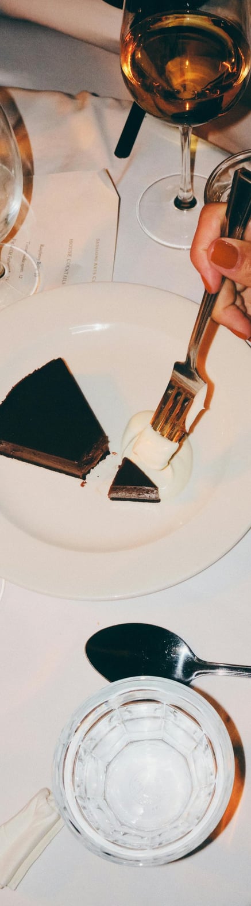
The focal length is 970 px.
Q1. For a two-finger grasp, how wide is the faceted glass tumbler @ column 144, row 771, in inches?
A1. About 3.4 inches.

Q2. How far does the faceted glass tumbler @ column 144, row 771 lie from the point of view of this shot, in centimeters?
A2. About 46.7 centimeters.

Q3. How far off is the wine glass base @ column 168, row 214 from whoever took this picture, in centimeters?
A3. About 62.6 centimeters.

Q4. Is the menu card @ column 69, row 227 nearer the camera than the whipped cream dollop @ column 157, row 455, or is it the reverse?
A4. The whipped cream dollop.

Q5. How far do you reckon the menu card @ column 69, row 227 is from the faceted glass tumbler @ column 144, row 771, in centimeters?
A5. About 34.0 centimeters.

